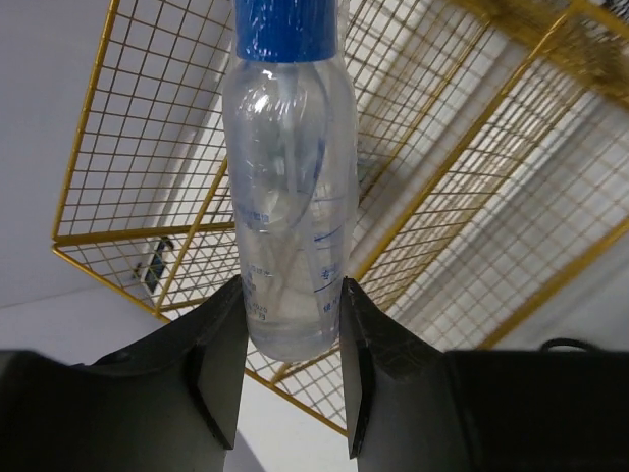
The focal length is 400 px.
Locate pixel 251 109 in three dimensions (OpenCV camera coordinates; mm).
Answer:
(-16, -32, 101)

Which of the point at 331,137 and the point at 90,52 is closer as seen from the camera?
the point at 331,137

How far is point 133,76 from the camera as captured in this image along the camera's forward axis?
431 mm

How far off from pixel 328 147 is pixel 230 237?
28.1 centimetres

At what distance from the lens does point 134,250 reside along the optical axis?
2.075 ft

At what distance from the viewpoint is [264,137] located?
0.337 ft

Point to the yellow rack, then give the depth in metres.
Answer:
(133, 232), 0.297 metres

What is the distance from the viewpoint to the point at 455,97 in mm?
321

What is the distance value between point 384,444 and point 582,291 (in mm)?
285

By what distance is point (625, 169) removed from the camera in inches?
10.36

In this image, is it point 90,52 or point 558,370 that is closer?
point 558,370

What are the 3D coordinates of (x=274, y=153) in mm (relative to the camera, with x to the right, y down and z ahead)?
(-10, -22, 105)

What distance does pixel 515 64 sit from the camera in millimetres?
293

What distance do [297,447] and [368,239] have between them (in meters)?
0.277

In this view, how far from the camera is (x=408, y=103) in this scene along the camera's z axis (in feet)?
1.130

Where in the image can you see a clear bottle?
(286, 177)

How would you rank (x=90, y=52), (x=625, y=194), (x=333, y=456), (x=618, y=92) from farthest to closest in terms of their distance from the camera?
(x=333, y=456)
(x=90, y=52)
(x=625, y=194)
(x=618, y=92)

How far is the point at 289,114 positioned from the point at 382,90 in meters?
0.281

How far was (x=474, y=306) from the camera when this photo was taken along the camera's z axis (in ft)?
1.088
